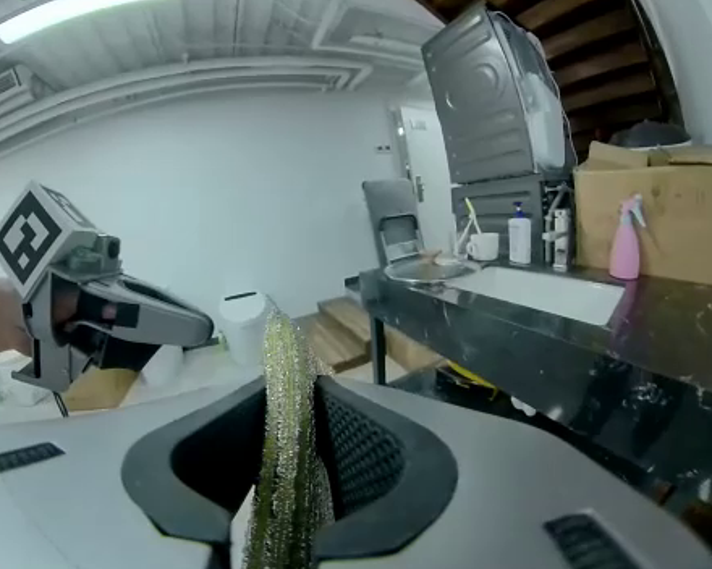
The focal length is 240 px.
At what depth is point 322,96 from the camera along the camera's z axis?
2213 millimetres

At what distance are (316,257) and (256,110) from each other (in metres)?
1.663

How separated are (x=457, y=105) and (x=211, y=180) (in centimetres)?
205.5

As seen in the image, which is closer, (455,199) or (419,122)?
(455,199)

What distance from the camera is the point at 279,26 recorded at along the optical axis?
1.397m

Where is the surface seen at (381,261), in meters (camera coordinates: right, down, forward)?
(0.270, -0.246, 2.633)

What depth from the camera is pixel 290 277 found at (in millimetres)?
2447

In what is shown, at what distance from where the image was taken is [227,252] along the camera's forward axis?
2.085 m

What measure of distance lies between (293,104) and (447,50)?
1.743 metres

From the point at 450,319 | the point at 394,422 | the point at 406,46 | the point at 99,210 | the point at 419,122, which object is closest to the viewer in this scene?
the point at 394,422

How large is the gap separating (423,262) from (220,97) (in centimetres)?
242.9

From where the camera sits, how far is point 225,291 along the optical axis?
2154 mm

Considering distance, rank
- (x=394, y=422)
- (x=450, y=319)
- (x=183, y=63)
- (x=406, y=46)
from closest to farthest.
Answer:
(x=394, y=422) → (x=450, y=319) → (x=183, y=63) → (x=406, y=46)

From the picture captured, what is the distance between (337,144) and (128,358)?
2.758 meters

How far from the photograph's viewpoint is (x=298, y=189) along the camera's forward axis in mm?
2304

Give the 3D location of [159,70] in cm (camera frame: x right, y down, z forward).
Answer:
(-148.6, -171.6, 108.9)

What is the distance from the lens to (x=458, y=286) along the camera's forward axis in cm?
66.0

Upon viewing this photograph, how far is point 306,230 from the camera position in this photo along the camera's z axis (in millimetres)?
2429

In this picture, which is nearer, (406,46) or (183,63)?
(183,63)

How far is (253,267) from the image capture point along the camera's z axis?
2.238 meters

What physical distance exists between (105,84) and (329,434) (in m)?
2.662

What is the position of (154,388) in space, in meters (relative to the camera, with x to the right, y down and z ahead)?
(-1.530, 0.895, 1.470)

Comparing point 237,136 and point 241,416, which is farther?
point 237,136
